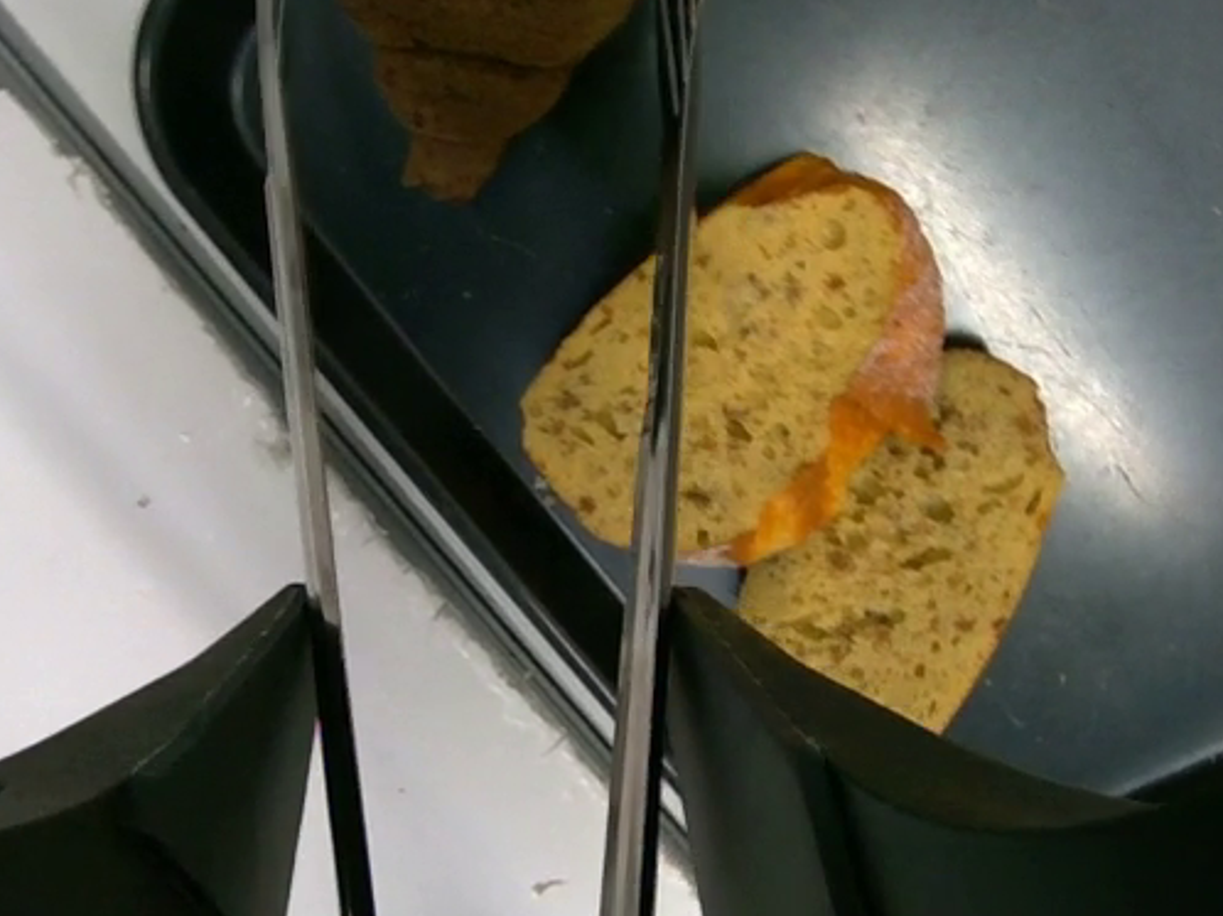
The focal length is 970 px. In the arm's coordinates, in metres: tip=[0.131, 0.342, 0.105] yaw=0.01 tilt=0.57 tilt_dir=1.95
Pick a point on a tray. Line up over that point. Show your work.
Tray: at (1035, 45)
Going straight down, the gripper lands at: (583, 425)
Gap right in the image ≈ 0.097 m
Gap up in the image ≈ 0.088 m
Image right, in the arm's axes = (cos(yaw), sin(yaw)) = (cos(0.01), sin(0.01)) = (1.000, 0.010)
Image up, in the arm's axes = (-sin(yaw), cos(yaw)) = (-0.010, 1.000)
Move = gap right × image right + gap up × image up = 0.097 × (1.000, 0.010) + 0.088 × (-0.010, 1.000) = (0.096, 0.089) m
Target = tip + move = (0.131, 0.342) + (0.096, 0.089) = (0.227, 0.431) m
Length of the move = √(0.096² + 0.089²) = 0.131 m
Lined up to begin with (within 0.02 m)? 0.131 ≥ 0.02, so no
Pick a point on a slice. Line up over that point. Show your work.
Slice: at (897, 597)
Going straight down, the gripper lands at: (583, 425)
Gap right in the image ≈ 0.078 m
Gap up in the image ≈ -0.037 m
Image right, in the arm's axes = (cos(yaw), sin(yaw)) = (cos(0.01), sin(0.01)) = (1.000, 0.010)
Image up, in the arm's axes = (-sin(yaw), cos(yaw)) = (-0.010, 1.000)
Move = gap right × image right + gap up × image up = 0.078 × (1.000, 0.010) + (-0.037) × (-0.010, 1.000) = (0.078, -0.036) m
Target = tip + move = (0.131, 0.342) + (0.078, -0.036) = (0.209, 0.306) m
Length of the move = √(0.078² + (-0.036)²) = 0.086 m
Lined up to begin with (within 0.02 m)? 0.086 ≥ 0.02, so no
